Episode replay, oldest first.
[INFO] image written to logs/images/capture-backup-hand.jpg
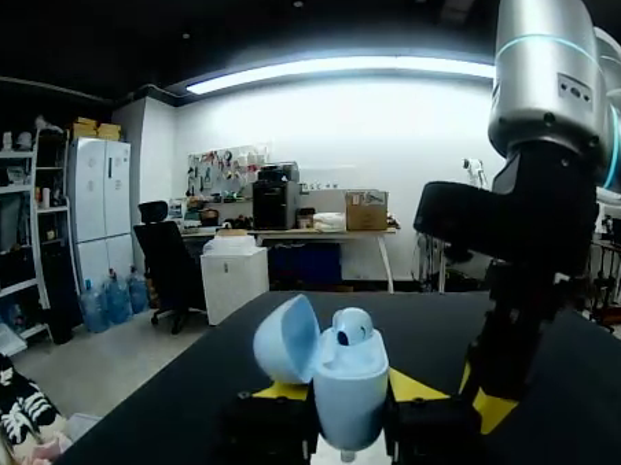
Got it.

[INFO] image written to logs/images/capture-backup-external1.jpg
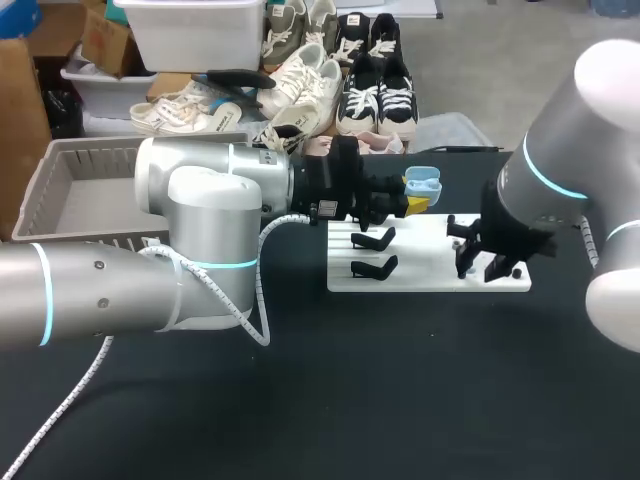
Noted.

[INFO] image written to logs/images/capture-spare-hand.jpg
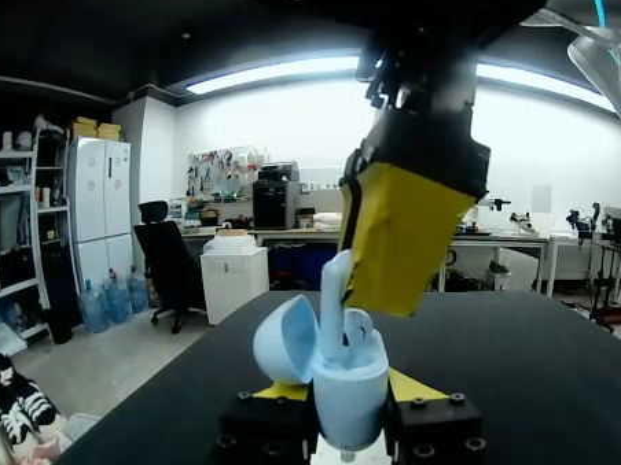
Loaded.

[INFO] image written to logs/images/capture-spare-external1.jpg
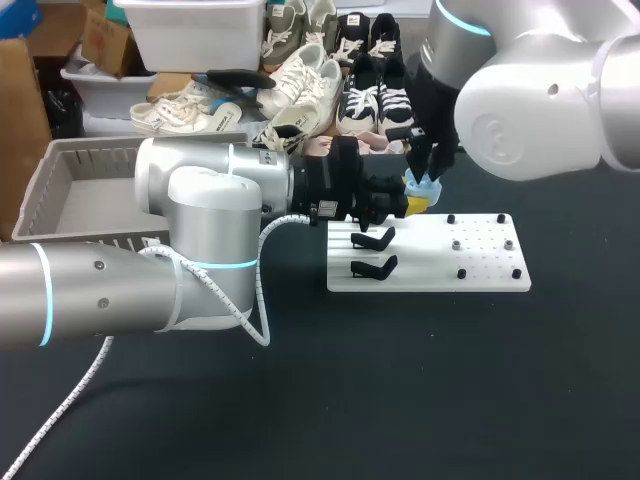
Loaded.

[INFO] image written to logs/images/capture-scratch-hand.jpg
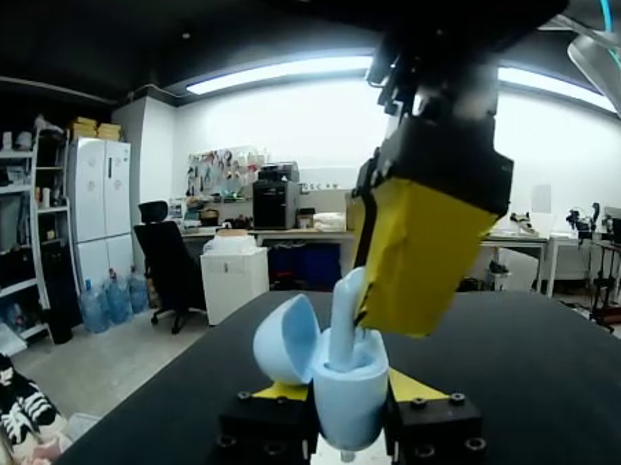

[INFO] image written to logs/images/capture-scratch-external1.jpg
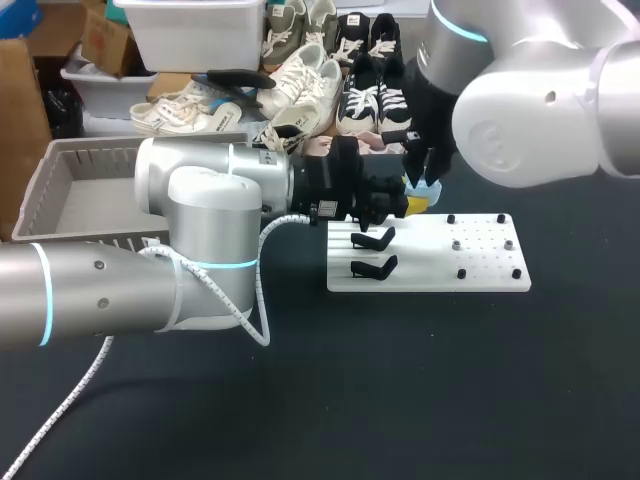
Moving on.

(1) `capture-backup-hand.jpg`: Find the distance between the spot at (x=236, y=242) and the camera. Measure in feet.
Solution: 7.2 feet
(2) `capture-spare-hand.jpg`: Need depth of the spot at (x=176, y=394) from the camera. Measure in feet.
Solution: 0.9 feet
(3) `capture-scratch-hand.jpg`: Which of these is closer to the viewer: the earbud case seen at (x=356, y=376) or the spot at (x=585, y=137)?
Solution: the earbud case seen at (x=356, y=376)
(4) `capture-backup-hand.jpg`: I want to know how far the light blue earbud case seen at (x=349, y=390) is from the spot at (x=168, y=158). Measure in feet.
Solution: 13.5 feet
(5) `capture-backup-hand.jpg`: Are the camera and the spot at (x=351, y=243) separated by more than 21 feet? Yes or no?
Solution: no
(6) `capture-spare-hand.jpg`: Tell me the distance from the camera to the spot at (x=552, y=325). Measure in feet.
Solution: 1.1 feet
